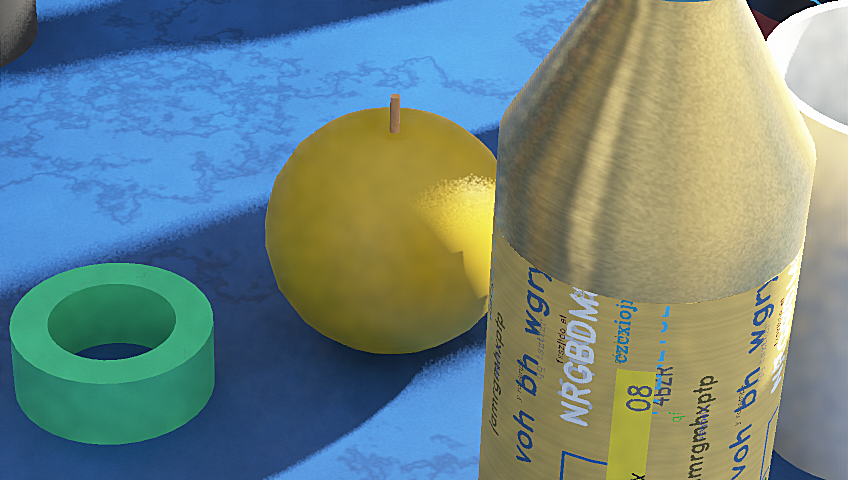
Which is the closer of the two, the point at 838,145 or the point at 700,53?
the point at 700,53

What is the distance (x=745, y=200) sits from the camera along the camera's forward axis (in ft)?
1.416

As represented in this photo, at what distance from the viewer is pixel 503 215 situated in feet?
1.490

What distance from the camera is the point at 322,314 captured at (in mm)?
569

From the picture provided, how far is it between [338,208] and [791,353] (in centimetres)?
11.5

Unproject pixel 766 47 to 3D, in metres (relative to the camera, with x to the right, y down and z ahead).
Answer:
(0.066, -0.037, 0.441)

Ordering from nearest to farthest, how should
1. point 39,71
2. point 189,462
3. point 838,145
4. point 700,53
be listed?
point 700,53
point 838,145
point 189,462
point 39,71

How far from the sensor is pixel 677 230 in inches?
16.88

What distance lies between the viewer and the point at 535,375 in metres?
0.460

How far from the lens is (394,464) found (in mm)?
556

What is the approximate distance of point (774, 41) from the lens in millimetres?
524

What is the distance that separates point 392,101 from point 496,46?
16.9 centimetres

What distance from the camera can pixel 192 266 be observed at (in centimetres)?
62.2

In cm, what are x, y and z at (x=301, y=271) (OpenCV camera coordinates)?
(-3.0, 0.8, 56.4)

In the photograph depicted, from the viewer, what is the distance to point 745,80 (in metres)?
0.431

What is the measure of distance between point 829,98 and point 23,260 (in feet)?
0.732

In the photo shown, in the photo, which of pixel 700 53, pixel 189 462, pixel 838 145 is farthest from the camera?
pixel 189 462

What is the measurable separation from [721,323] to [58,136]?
0.288m

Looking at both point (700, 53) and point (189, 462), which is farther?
point (189, 462)

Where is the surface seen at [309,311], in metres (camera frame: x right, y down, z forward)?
(-0.029, 0.018, 0.571)

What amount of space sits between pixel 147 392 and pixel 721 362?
6.41 inches

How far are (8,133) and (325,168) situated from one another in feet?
0.492
